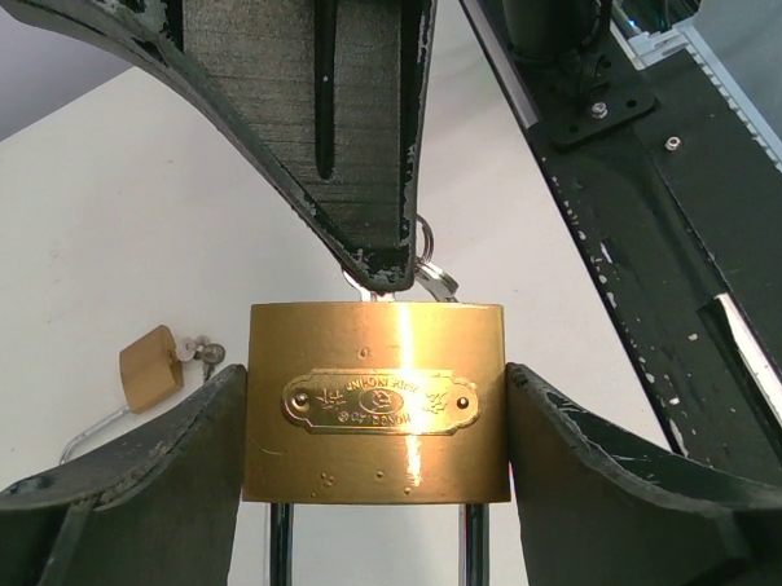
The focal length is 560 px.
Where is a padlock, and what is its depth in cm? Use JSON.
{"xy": [377, 374], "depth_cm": 13.8}
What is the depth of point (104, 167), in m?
0.571
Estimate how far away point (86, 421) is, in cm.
45.1
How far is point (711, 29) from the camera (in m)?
0.386
